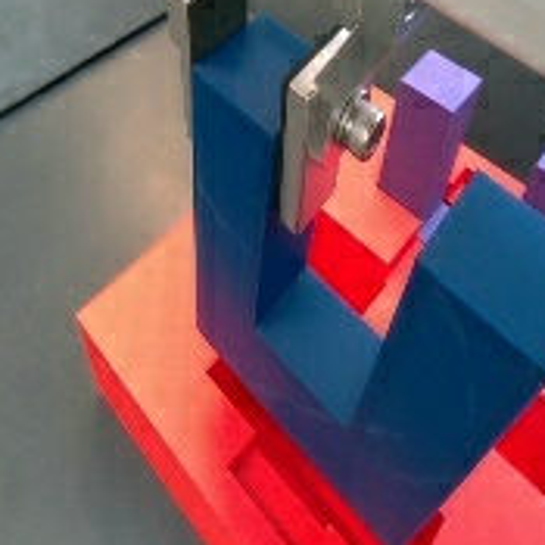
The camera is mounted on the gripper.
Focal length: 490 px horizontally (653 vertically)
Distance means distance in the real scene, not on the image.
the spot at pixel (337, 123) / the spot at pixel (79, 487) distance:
0.21 meters.
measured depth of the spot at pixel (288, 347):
0.17 meters.
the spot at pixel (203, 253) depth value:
0.17 meters.
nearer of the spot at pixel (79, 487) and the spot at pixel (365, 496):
The spot at pixel (365, 496).
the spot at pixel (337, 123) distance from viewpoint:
0.12 meters.
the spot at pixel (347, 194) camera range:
0.29 meters.
